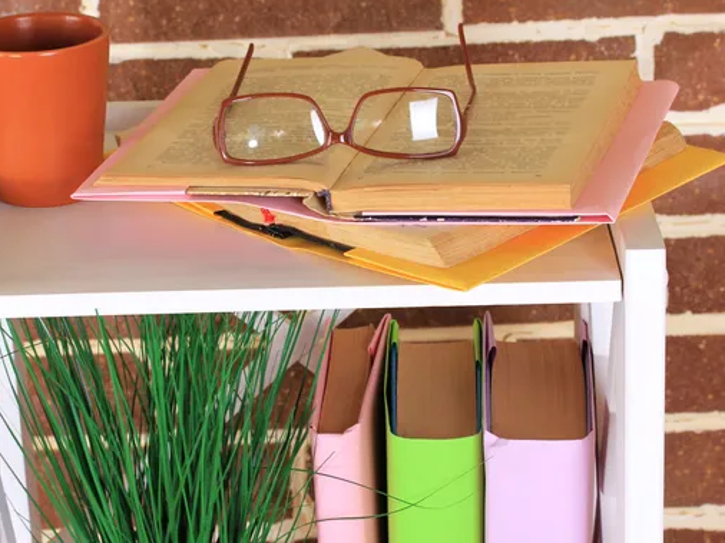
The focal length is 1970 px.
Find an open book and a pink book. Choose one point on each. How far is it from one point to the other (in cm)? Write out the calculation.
Open book: pixel (490, 161), depth ≈ 103.4 cm
Pink book: pixel (583, 211), depth ≈ 99.7 cm
Difference in the image plane ≈ 5.1 cm
Depth difference = 103.4 - 99.7 = 3.7 cm
Straight-line distance = √(difference in the image plane² + depth difference²) = √(5.1² + 3.7²) = 6.3 cm
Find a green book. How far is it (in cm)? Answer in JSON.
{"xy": [434, 439], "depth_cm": 113.7}
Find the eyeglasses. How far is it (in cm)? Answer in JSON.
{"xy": [313, 131], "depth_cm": 108.7}
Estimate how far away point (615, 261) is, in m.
1.04
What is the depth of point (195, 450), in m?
1.13
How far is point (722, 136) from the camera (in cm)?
134.0
